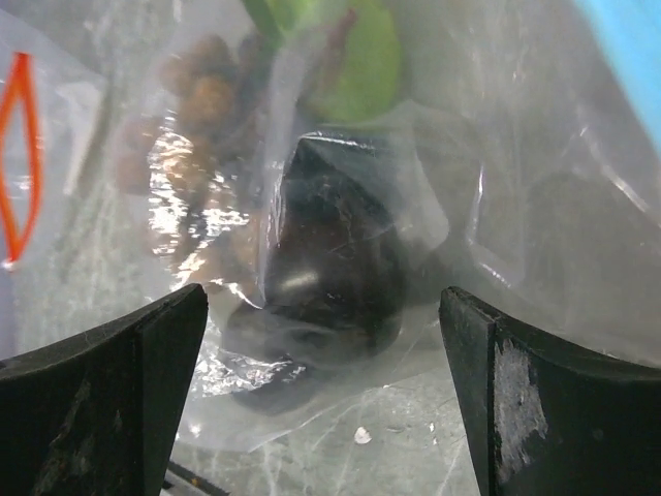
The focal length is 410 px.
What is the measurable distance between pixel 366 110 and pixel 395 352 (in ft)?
0.400

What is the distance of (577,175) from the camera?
154 millimetres

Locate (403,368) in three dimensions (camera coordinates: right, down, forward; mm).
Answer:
(32, 61, 202)

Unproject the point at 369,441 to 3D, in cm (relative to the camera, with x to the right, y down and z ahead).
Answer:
(1.7, 10.5, 21.6)

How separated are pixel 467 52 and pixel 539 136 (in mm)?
52

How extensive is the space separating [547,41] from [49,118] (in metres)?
0.425

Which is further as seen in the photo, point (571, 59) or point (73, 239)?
point (73, 239)

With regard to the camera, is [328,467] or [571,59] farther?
[328,467]

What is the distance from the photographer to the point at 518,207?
0.168 metres

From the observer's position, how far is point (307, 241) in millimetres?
170

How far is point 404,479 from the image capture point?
203mm

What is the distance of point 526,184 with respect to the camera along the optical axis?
166 mm

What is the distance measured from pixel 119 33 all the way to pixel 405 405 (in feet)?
1.406

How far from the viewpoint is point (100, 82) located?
41.7 centimetres

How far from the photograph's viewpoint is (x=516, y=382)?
8.6 cm

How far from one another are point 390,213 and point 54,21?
1.876 feet

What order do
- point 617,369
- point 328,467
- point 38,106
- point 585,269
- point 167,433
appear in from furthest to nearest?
point 38,106
point 328,467
point 585,269
point 167,433
point 617,369

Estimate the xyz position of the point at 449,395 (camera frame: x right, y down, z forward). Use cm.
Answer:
(5.2, 6.9, 18.7)

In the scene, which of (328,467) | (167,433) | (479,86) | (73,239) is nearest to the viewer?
(167,433)

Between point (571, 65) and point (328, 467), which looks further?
point (328, 467)

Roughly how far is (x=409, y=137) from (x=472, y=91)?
35 mm

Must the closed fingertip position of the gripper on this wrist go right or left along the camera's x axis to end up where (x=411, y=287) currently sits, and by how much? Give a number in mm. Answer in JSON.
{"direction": "right", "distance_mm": 38}

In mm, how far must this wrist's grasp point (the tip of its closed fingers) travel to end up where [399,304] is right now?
50

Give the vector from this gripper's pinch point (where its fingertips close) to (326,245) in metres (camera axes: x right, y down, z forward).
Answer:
(-0.002, -0.017, 0.020)

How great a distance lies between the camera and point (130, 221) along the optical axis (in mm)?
384

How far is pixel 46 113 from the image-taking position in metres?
0.379

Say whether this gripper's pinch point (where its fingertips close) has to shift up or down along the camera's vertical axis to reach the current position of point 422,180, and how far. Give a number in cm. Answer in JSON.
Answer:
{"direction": "up", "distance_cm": 4.8}
